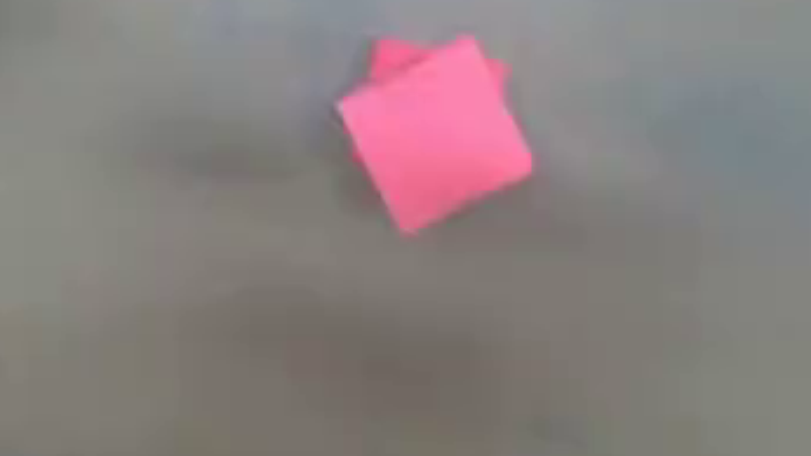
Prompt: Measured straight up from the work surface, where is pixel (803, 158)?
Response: 0cm

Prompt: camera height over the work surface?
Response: 48cm

